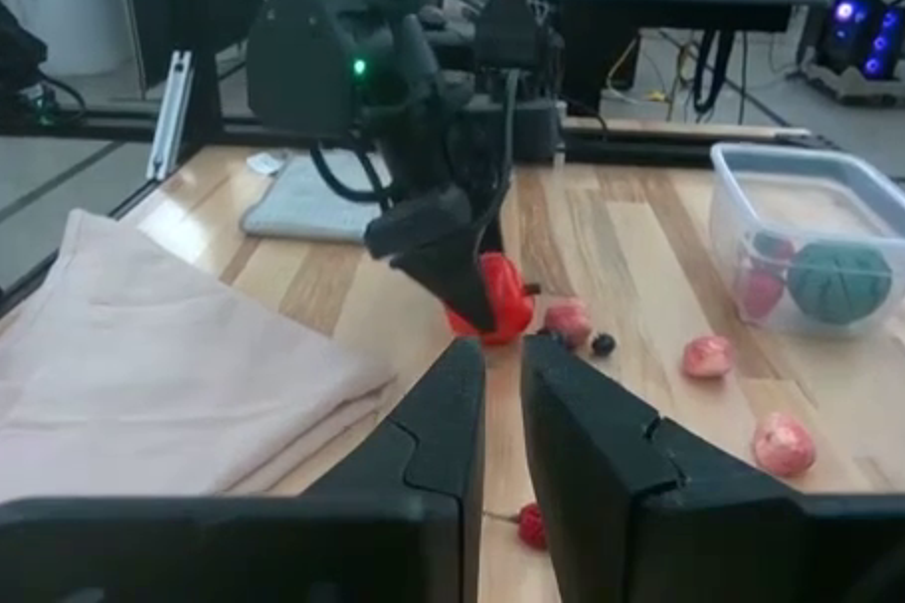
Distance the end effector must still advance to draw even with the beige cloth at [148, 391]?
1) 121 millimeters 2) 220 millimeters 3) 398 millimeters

2

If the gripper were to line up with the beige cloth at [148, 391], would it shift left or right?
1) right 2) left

2

